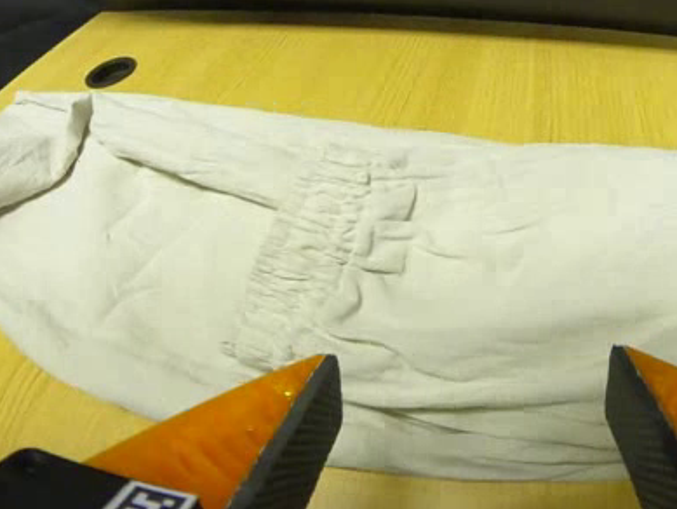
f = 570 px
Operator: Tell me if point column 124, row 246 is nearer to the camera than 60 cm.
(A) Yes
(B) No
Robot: A
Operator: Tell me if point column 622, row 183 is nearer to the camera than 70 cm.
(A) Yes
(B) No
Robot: A
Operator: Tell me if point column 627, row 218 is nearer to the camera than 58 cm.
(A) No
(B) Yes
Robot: B
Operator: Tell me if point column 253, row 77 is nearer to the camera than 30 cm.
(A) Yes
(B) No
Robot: B
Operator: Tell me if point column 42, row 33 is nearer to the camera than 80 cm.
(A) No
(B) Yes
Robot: B
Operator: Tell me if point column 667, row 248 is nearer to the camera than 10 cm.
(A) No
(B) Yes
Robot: A
